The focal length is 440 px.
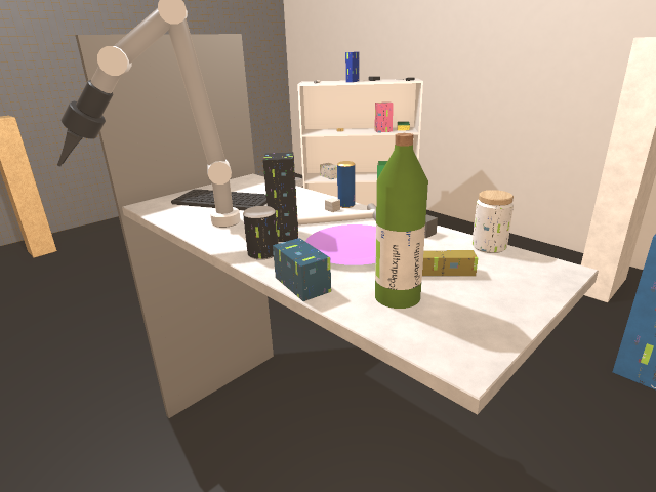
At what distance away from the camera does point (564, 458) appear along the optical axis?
61.03 inches

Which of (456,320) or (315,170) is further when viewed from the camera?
(315,170)

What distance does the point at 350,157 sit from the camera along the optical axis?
287.8 cm

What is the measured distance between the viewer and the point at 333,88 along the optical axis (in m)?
2.707

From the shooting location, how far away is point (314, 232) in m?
1.168

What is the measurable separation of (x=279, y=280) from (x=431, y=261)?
31.9cm

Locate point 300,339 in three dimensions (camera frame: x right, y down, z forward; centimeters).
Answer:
(-13.8, 47.5, 222.7)

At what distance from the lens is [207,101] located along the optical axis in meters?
1.103

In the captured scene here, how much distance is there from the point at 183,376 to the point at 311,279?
3.850 feet

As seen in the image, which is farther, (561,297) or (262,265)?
(262,265)

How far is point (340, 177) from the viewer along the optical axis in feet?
4.254

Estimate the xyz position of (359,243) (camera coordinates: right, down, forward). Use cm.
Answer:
(7.7, -0.6, 108.3)

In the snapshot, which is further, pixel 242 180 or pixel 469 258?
pixel 242 180

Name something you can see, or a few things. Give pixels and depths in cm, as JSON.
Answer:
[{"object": "box", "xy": [282, 193], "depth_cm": 106.2}, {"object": "jar", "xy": [492, 220], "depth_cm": 98.3}, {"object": "keyboard", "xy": [207, 199], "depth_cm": 139.8}, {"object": "can", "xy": [345, 183], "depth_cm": 129.8}]

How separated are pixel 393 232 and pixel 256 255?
1.251 feet

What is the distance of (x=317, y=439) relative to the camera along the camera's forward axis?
1659mm

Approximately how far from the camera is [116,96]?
1309mm

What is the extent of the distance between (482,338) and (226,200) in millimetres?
768
